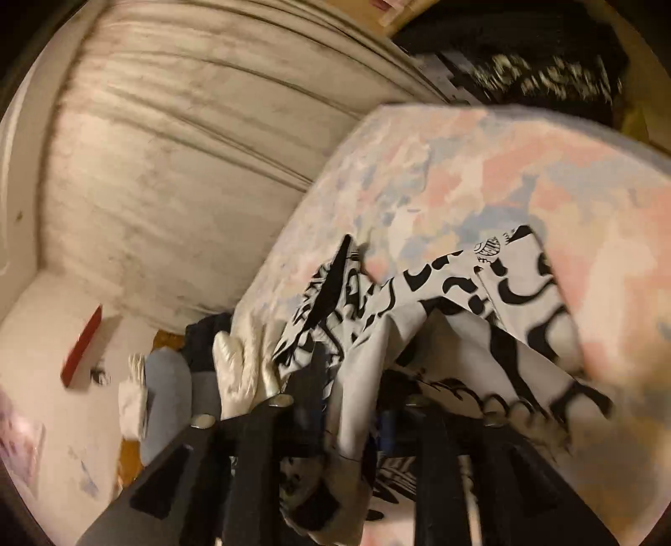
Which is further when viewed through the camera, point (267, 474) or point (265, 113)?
point (265, 113)

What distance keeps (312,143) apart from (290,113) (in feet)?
0.701

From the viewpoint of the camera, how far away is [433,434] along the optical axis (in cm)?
6.2

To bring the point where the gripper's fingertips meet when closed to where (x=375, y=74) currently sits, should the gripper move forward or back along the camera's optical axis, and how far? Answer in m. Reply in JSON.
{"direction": "forward", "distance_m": 0.836}

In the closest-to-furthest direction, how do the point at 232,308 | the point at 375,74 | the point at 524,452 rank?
the point at 524,452, the point at 375,74, the point at 232,308

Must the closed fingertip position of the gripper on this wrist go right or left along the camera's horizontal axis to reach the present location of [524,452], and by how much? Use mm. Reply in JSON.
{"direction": "right", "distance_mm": 49}

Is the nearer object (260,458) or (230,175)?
(260,458)

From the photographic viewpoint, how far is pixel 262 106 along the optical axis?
1084 mm

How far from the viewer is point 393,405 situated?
0.082 meters

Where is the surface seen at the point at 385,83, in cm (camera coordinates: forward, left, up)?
(99.7, -21.4, 99.2)

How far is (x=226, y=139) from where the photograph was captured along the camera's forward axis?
114.5cm

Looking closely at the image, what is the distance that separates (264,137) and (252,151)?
0.339ft

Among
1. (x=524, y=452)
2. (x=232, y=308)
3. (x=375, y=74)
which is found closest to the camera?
(x=524, y=452)

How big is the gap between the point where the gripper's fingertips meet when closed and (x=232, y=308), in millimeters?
1862

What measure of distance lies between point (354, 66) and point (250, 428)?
55.06 inches

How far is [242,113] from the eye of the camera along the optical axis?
3.540 feet

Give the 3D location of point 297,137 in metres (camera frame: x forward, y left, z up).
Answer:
(1.231, 0.243, 0.787)

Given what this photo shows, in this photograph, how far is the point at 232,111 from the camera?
3.465 feet

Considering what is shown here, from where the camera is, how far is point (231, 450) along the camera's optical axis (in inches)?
2.38

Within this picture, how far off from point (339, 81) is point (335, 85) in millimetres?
29

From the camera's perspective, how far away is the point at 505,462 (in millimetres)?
46

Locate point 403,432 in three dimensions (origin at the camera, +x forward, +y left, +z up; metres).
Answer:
(0.070, -0.019, -0.047)

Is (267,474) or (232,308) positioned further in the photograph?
(232,308)

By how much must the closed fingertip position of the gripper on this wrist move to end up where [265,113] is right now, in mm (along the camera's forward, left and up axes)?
(983, 406, 931)

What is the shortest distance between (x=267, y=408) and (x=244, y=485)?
0.105ft

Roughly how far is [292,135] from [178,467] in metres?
1.464

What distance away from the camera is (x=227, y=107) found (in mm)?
1036
